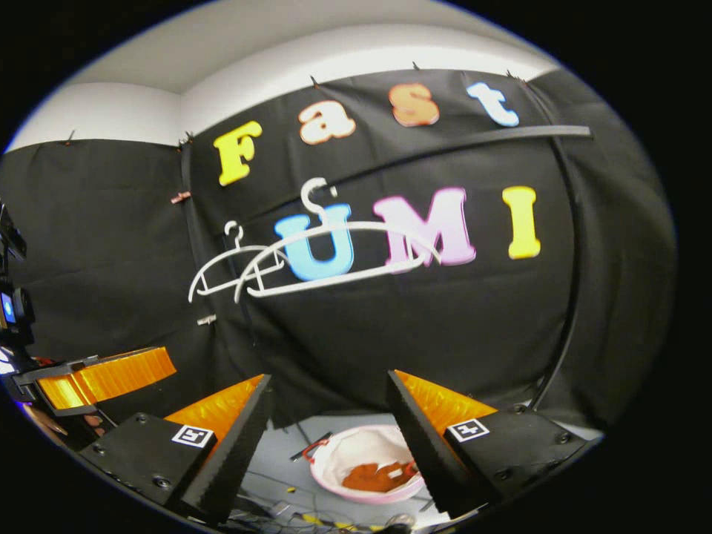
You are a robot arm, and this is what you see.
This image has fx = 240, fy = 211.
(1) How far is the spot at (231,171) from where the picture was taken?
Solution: Around 881 mm
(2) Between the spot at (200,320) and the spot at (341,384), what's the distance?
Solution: Around 783 mm
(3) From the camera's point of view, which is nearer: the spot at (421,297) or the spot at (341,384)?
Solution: The spot at (421,297)
